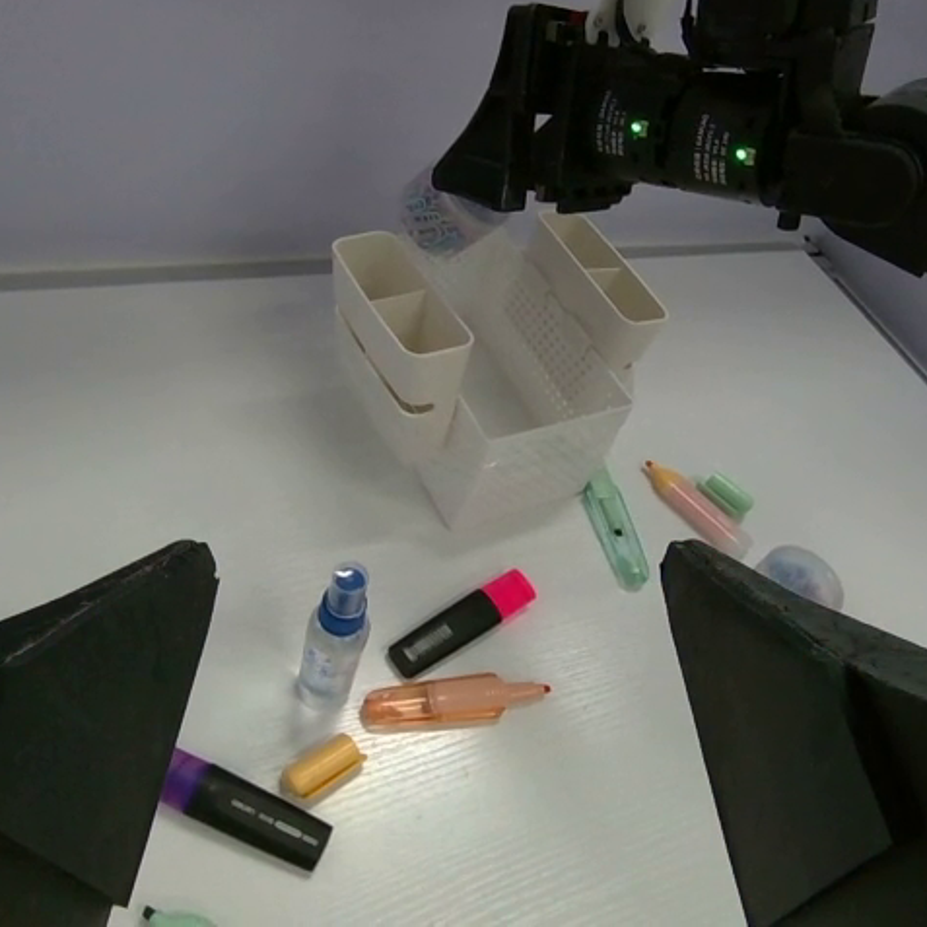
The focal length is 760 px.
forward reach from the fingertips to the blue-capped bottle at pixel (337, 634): 9 cm
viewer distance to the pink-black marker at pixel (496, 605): 49 cm
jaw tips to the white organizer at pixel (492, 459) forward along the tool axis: 22 cm
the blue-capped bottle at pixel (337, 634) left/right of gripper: Left
